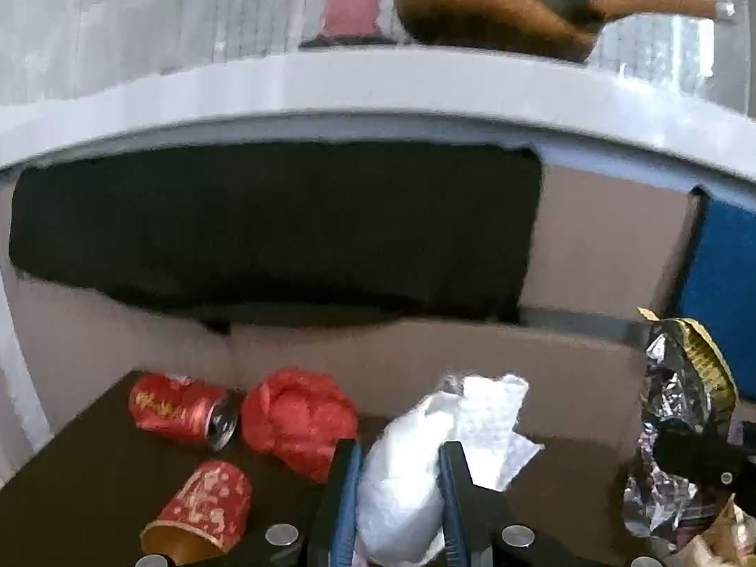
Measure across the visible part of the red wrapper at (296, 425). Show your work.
Actual span ~ 8.0 cm
Opposite edges: (279, 458), (323, 375)
Span in pixels = sqrt((323 - 279)**2 + (458 - 375)**2) = 94 px
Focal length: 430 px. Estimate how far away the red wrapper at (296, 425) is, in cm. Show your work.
Depth = focal length * actual span / span in pixels = 430 * 8.0 / 94 = 36.6 cm
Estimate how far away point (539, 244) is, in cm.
34.5
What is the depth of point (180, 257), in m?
0.377
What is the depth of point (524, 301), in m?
0.370
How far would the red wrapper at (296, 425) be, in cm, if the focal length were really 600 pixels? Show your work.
Depth = focal length * actual span / span in pixels = 600 * 8.0 / 94 = 51.1 cm
